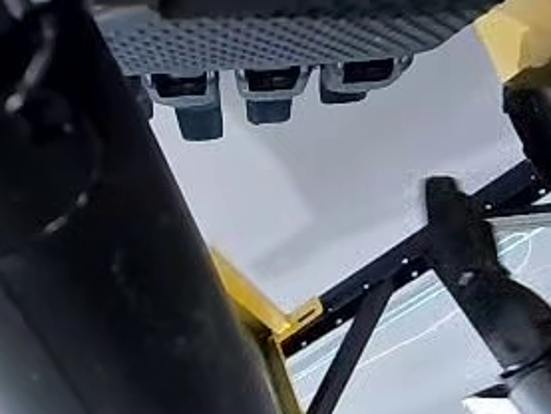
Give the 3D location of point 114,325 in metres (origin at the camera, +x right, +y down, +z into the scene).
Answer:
(-0.021, 0.015, 0.077)

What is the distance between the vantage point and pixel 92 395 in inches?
3.04

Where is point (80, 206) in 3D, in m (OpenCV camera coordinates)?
(-0.020, 0.000, 0.060)

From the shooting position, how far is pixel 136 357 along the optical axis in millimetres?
83

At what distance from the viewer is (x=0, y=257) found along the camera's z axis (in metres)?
0.06

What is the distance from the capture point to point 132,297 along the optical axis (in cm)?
7.8

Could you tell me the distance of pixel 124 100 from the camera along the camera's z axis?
0.06 meters

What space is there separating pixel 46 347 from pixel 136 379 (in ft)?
0.07

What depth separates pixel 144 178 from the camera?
0.211 feet

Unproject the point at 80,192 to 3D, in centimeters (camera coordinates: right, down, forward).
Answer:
(-2.0, -0.2, 5.9)

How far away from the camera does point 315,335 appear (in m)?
0.79

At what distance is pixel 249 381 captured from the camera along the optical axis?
0.10m

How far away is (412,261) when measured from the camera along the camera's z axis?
777mm

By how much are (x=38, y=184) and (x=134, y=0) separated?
0.074 feet
